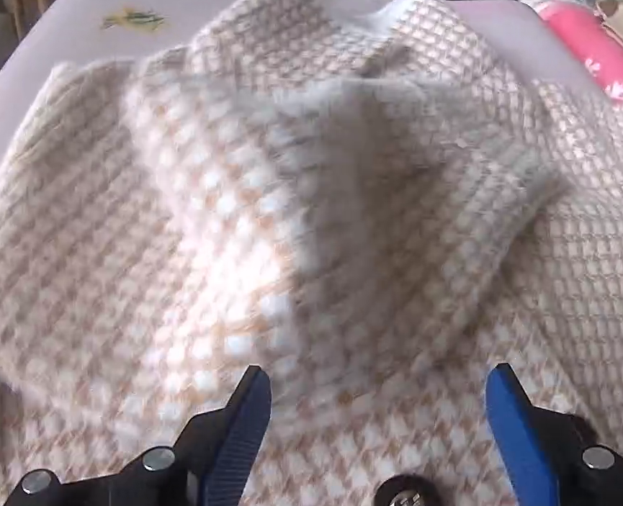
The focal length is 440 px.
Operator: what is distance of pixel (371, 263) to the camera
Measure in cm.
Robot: 17.9 cm
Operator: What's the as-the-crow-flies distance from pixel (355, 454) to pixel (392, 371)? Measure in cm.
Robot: 3.9 cm
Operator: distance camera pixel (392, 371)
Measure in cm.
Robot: 18.2 cm
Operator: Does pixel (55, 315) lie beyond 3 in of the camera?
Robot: yes
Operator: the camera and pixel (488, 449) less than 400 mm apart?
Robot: yes
